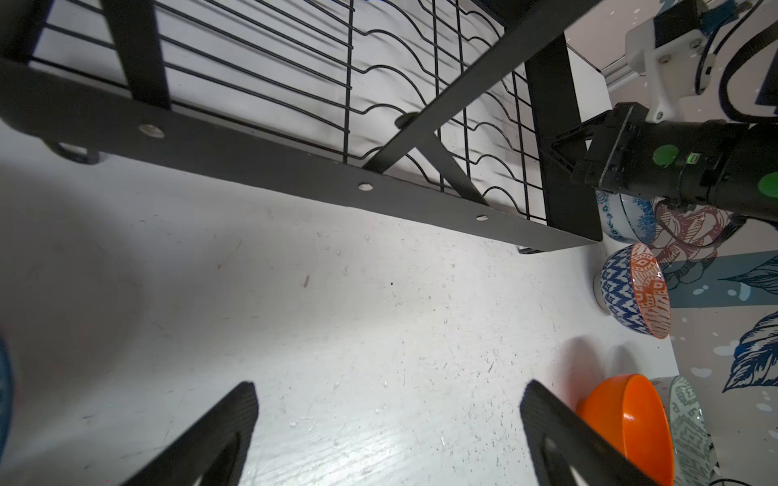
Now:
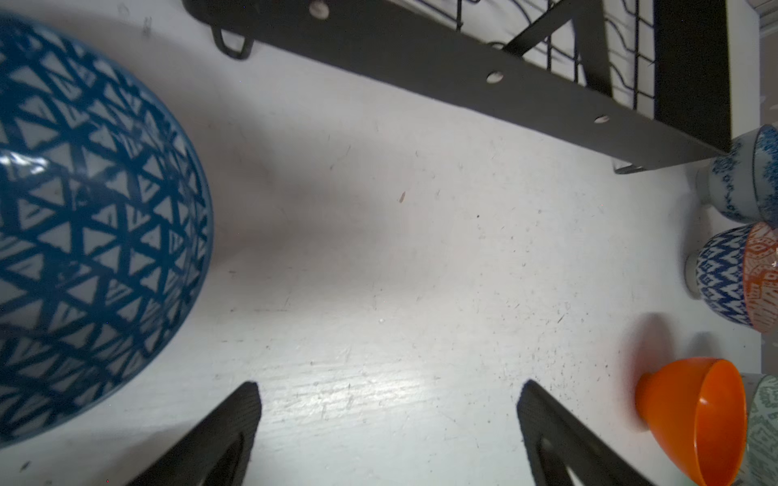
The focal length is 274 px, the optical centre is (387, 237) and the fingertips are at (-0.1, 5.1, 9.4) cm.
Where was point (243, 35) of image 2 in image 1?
[84, 147]
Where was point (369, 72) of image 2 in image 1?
[236, 179]
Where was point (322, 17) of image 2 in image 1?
[158, 136]
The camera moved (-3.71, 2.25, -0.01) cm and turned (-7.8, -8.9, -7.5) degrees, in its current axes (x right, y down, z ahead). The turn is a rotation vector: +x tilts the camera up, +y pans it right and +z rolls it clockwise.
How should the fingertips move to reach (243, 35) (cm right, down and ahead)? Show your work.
In image 1: (84, 147)
Lens distortion: small
Corrected for the turn = (84, 147) rotated by (7.8, 8.9, 7.5) degrees = (166, 86)
Disparity in x = 166 − 243 = -77 px
Pixels from centre = 166 − 387 = -221 px
Depth = (focal length × move right − pixels from centre × move ahead) / disparity = (274 × (-3.71) − (-221) × (-0.01)) / (-77) = (-1016.54 − 2.21) / (-77) = -1018.75 / (-77) = 13.2 cm
Right of the camera ≈ -7.0 cm
Down from the camera ≈ -9.1 cm
From the fingertips = (right, down, depth) − fingertips = (-7.0, -9.1, 13.2) − (-0.1, 5.1, 9.4) = (-6.9, -14.2, 3.8) cm
Between the fingers? no
